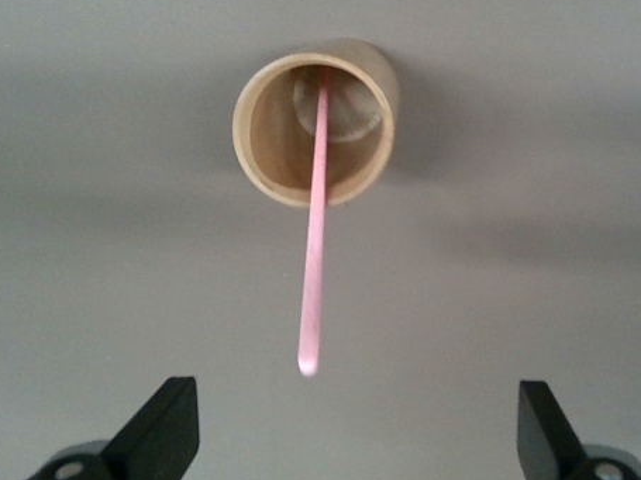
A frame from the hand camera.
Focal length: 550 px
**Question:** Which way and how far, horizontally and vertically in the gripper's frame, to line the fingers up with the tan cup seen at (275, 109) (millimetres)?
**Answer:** left: 64 millimetres and up: 92 millimetres

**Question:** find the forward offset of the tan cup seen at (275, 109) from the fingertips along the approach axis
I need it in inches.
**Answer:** about 7.2 inches

